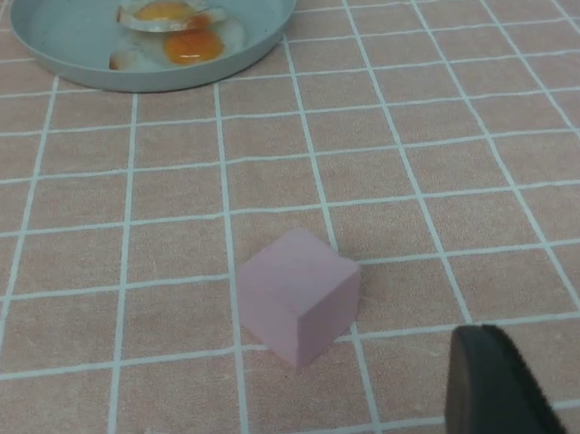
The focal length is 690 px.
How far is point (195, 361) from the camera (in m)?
0.274
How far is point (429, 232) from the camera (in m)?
0.322
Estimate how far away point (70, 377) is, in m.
0.269
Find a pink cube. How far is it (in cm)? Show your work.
Pixel: (296, 279)
Endpoints: (259, 339), (333, 251)
Span in the image = sqrt((333 - 259)^2 + (339 - 251)^2) = 115 px
Physical span: about 4.6 cm
Distance = focal length * physical span / span in the image = 690 * 4.6 / 115 = 27.6 cm
